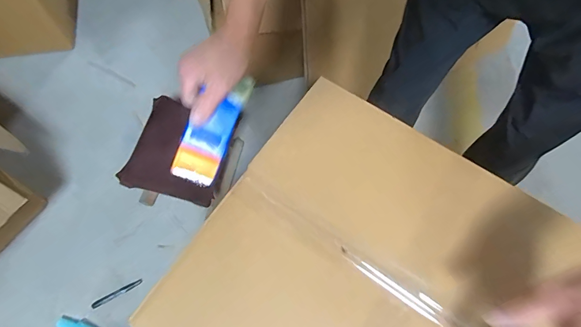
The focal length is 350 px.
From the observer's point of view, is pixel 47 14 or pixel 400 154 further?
pixel 47 14

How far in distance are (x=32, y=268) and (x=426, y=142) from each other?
1.086 meters

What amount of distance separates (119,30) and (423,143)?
132.3 cm

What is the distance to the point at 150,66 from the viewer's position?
1.319m

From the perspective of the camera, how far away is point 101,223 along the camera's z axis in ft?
3.431

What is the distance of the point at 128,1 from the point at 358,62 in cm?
103.2

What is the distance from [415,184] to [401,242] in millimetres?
90

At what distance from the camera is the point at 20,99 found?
114.6 cm

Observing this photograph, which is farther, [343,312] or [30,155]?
[30,155]

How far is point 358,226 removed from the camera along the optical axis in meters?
0.484

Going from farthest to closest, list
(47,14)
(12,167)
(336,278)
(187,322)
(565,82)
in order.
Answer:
(47,14)
(12,167)
(565,82)
(336,278)
(187,322)

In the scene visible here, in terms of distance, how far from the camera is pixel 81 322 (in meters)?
0.917

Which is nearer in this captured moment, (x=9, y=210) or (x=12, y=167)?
(x=9, y=210)

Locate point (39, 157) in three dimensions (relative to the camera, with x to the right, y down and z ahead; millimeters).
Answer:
(-736, -19, 1026)

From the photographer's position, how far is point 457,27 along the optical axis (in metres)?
0.551

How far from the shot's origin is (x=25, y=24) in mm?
1427

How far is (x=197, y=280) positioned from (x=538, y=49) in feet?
1.916

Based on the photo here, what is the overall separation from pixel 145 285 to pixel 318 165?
0.732 metres

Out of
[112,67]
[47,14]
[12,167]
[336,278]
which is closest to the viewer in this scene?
[336,278]

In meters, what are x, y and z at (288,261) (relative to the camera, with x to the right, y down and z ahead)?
(-0.003, 0.130, 0.463)

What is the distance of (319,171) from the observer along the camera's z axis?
50.8cm

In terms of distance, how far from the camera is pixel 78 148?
1104 millimetres

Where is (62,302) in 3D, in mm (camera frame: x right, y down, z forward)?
(-620, 379, 954)
